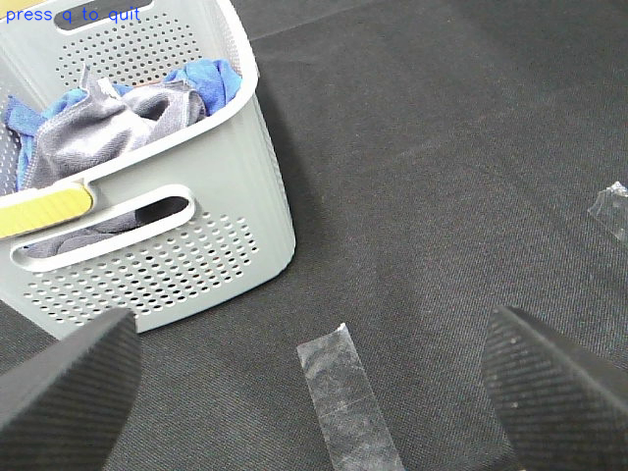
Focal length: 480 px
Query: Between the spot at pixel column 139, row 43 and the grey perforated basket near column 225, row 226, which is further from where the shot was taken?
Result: The spot at pixel column 139, row 43
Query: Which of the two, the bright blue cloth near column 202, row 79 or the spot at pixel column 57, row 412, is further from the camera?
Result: The bright blue cloth near column 202, row 79
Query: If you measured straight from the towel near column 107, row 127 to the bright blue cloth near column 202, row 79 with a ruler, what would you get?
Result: About 12.8 centimeters
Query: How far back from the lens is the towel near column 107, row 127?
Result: About 42.4 centimeters
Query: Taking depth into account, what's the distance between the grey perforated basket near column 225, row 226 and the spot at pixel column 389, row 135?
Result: About 25.4 centimeters
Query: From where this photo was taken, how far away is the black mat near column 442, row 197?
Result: About 46.7 centimeters
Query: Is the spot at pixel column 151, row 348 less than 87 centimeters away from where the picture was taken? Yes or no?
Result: Yes
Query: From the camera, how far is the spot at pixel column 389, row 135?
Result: About 53.9 centimeters
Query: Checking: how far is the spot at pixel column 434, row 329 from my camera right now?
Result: About 38.3 centimeters
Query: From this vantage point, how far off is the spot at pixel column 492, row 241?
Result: About 42.5 centimeters
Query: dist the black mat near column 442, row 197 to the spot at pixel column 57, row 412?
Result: About 42.2 centimeters
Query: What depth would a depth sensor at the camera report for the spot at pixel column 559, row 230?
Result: About 42.0 centimeters
